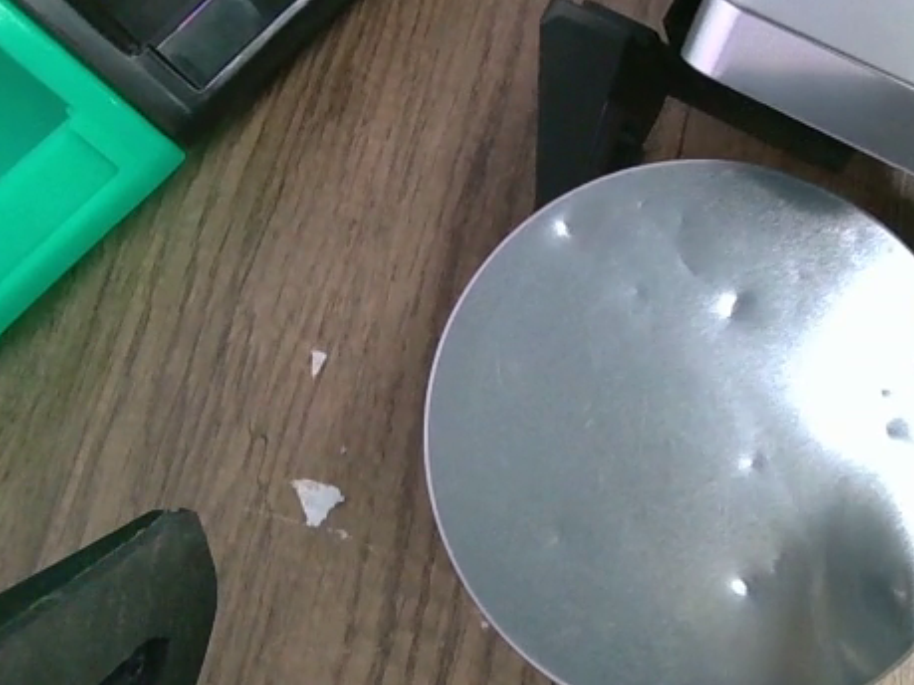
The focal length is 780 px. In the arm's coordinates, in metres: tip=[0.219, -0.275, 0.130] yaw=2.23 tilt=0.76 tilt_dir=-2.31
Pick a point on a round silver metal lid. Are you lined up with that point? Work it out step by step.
Round silver metal lid: at (707, 403)
Spot straight below the gripper: (598, 548)
Offset right in the image ≈ 0.018 m
Offset up in the image ≈ 0.022 m
Image right, in the arm's axes = (cos(yaw), sin(yaw)) = (cos(2.23), sin(2.23)) = (-0.612, 0.790)
Image up, in the arm's axes = (-sin(yaw), cos(yaw)) = (-0.790, -0.612)
Move = offset right × image right + offset up × image up = 0.018 × (-0.612, 0.790) + 0.022 × (-0.790, -0.612) = (-0.028, 0.001) m
Target = tip + move = (0.219, -0.275) + (-0.028, 0.001) = (0.191, -0.274) m
Length of the move = √((-0.028)² + 0.001²) = 0.028 m
Lined up (within 0.02 m)? 0.028 ≥ 0.02, so no
